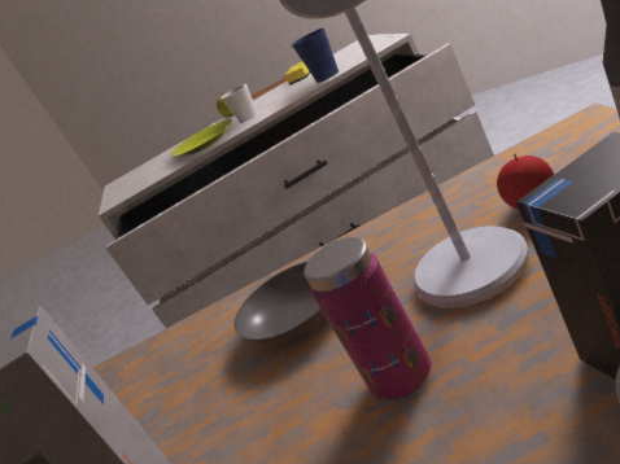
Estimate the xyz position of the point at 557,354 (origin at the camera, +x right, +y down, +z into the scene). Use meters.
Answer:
(0.213, 0.105, 0.512)

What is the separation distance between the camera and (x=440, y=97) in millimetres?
1282

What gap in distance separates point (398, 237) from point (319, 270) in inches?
12.69

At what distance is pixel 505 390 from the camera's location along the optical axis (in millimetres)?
507

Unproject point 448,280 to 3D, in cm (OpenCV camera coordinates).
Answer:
(15.1, 5.3, 64.8)

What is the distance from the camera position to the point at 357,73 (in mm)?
1765

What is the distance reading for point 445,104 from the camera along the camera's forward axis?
1.29 metres

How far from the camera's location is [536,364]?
514mm

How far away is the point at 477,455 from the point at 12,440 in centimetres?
33.6

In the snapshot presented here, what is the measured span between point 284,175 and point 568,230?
2.902 ft

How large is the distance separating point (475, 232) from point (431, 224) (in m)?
0.11

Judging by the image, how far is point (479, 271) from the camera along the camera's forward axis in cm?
63.4

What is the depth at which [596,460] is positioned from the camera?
0.42m

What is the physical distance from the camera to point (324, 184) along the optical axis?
1270 millimetres
